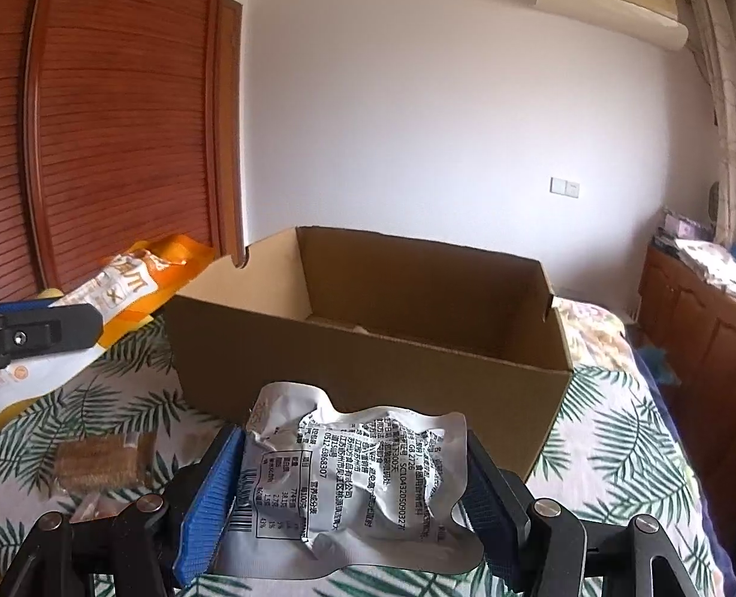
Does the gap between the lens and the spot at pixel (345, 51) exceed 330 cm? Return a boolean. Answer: False
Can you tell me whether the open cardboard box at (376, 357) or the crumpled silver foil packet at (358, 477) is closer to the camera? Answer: The crumpled silver foil packet.
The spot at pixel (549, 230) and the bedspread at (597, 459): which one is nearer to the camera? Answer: The bedspread at (597, 459).
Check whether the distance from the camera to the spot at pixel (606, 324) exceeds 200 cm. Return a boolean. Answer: False
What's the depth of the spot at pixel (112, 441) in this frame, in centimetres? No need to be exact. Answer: Approx. 23 cm.
